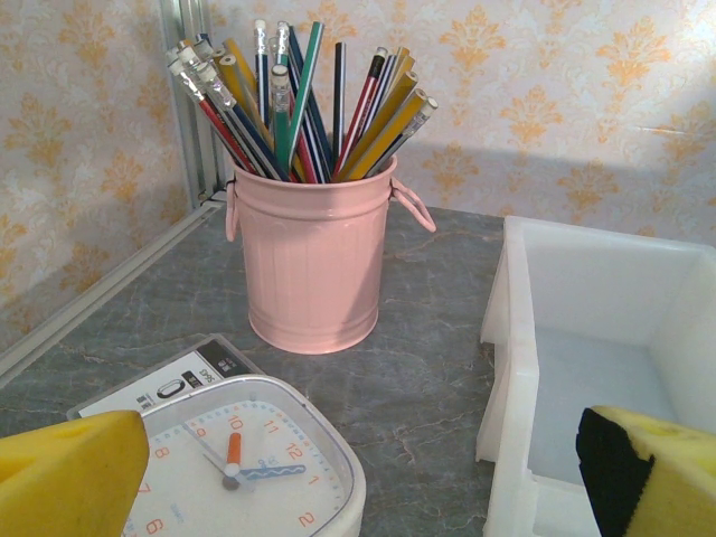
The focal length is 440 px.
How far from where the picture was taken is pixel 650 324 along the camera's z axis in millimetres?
282

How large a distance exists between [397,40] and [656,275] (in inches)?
12.34

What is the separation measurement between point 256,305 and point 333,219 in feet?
0.285

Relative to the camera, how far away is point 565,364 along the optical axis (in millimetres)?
277

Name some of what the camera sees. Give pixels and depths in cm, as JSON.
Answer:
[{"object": "white dial timer", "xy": [241, 459], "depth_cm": 17.9}]

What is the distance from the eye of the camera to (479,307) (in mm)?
329

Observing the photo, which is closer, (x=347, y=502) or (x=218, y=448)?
(x=347, y=502)

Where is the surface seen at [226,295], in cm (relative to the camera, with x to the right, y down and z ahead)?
(-9.3, 1.9, 32.5)

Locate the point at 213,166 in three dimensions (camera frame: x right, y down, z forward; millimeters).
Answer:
(-169, -125, 531)

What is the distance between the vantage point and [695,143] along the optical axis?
411 mm

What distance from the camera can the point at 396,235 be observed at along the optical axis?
1.366 ft

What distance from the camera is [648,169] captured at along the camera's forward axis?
43.1cm

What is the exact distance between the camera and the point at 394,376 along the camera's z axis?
26.6 cm

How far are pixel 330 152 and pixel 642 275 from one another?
20.6 cm

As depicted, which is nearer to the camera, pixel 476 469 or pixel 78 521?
pixel 78 521

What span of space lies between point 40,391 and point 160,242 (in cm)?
19.7

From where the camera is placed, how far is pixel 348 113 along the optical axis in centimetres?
47.6

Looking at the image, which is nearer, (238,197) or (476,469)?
(476,469)
